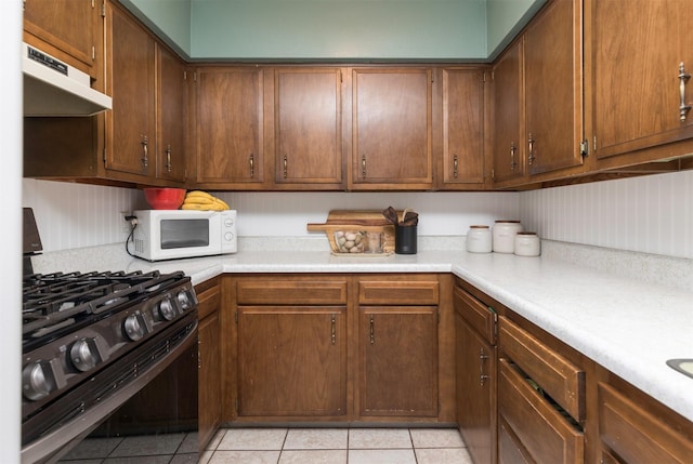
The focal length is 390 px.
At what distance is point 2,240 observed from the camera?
0.47 meters

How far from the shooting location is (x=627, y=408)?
2.49 feet

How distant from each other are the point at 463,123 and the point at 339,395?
1.74 m

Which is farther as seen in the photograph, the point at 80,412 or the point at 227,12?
the point at 227,12

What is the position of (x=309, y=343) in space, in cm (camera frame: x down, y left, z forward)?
(60, 20, 211)

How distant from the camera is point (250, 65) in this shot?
2.40 m

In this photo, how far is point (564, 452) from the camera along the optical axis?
0.94 m

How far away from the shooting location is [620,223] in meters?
1.68

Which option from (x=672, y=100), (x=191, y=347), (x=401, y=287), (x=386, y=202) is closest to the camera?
(x=672, y=100)

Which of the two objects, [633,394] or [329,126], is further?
[329,126]

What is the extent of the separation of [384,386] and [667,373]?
62.8 inches

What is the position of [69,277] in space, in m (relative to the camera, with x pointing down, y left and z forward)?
(0.17, 1.01, 1.43)

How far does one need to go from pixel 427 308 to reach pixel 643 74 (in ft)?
4.45

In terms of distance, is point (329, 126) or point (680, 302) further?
point (329, 126)

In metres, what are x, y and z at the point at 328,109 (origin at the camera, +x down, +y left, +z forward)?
(-0.75, 0.11, 2.40)

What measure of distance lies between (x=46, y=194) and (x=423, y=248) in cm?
210

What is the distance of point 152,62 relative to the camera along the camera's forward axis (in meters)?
2.02

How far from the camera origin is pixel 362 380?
211 cm

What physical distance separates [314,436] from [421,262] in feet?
3.54

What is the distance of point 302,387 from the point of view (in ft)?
6.90

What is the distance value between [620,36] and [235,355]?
2119mm

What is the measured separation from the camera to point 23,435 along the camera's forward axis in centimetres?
72

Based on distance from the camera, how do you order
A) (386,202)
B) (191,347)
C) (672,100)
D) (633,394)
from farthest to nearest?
(386,202) > (191,347) > (672,100) > (633,394)
